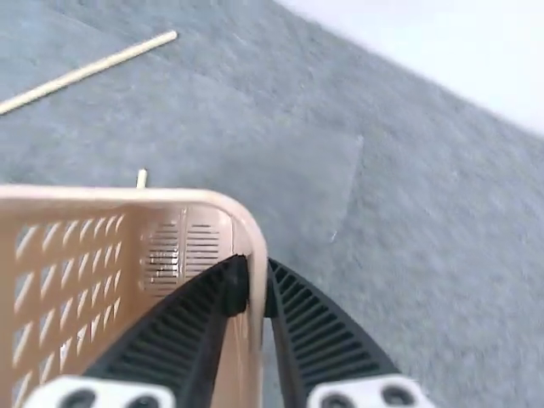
which one closer to camera, the surface at (124,140) or the surface at (420,104)?
Answer:
surface at (124,140)
distance camera the surface at (112,23)
Report lengths in cm. A rough figure will do. Digits only.
Answer:
28
Is it more than 60 centimeters from the camera to the surface at (264,187)?
Answer:
No.
From this vantage point, how far off is the surface at (393,50)? Report lengths in cm. A rough figure will do. Digits only.
Answer:
37
the depth at the surface at (203,343)? Report lengths in cm. A rough figure will do. Digits only.
Answer:
9
Say the depth of the surface at (181,377). Report lengths in cm. A rough figure will do. Digits only.
Answer:
8
